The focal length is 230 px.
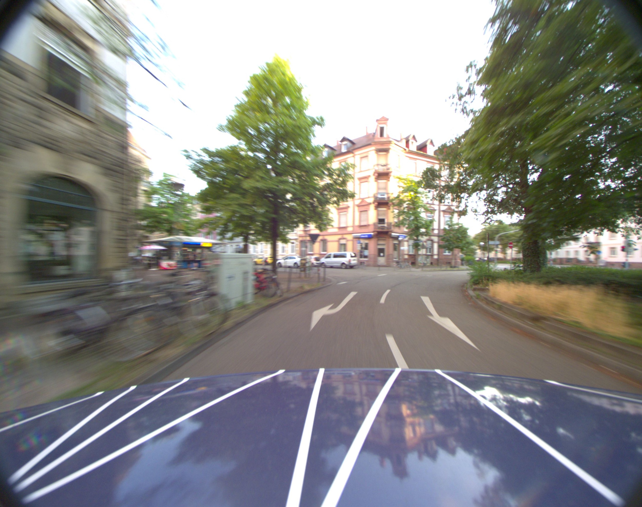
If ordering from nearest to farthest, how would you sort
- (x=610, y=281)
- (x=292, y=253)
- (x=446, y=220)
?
1. (x=610, y=281)
2. (x=446, y=220)
3. (x=292, y=253)

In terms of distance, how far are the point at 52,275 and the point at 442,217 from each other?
127ft

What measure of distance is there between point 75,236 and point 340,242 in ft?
85.5

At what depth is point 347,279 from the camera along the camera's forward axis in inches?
603

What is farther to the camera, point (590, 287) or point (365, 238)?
point (365, 238)

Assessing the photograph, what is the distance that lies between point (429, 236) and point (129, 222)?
1301 inches

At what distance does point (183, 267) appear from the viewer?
21526 millimetres

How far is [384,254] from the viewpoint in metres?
34.0

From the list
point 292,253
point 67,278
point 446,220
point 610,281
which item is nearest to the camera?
point 610,281

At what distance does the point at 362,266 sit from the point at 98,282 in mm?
22166

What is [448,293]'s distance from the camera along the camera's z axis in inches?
406

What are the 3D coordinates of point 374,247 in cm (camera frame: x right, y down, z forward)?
(671, -105, 2880)

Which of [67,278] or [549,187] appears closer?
[549,187]

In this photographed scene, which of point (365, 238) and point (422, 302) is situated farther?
point (365, 238)

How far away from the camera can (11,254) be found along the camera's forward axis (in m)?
5.09

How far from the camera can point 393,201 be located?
25.5m

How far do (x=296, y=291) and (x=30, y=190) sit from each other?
795 cm

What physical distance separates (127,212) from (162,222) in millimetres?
22908

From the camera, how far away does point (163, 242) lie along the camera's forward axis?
1909 centimetres

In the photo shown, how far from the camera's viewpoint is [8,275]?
5.04 metres

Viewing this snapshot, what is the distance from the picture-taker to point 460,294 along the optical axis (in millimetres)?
9898

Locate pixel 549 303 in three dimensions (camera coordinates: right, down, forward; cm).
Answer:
(542, 113, 538)

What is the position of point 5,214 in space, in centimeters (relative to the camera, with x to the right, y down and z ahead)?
(-701, -92, 499)
